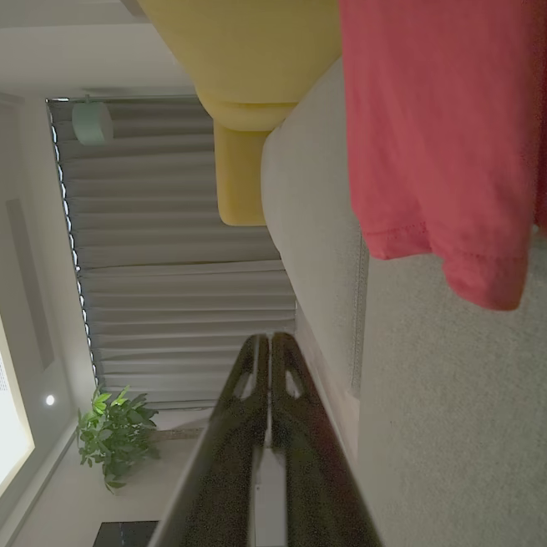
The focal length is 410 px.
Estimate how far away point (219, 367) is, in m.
4.098
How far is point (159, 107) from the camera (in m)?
3.306
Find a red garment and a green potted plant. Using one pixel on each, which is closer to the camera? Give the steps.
Red garment: pixel (483, 60), depth ≈ 12.1 cm
Green potted plant: pixel (115, 427), depth ≈ 336.6 cm
Depths: 12.1 < 336.6
Closer to the camera: red garment
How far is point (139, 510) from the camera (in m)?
3.116
